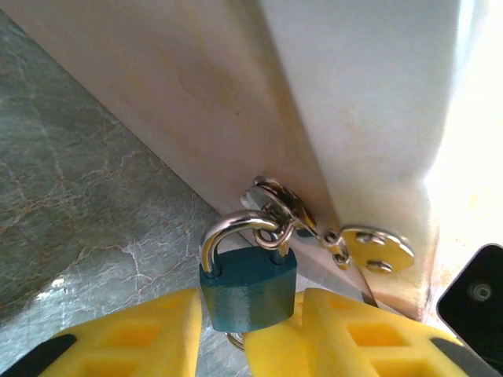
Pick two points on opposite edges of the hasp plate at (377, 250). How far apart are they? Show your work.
True span ≈ 1.6 cm
Edges: (340, 235), (411, 264)
Span in pixels = √((411 − 340)² + (264 − 235)²) = 77 px
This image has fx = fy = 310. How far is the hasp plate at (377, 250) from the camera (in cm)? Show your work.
Depth = focal length × true span / span in pixels = 310 × 1.6 / 77 = 6.4 cm
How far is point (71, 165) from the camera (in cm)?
8.5
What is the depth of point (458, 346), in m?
0.060
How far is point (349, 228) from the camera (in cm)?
6.8
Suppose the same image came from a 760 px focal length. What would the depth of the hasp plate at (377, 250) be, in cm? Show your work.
Depth = focal length × true span / span in pixels = 760 × 1.6 / 77 = 15.8 cm
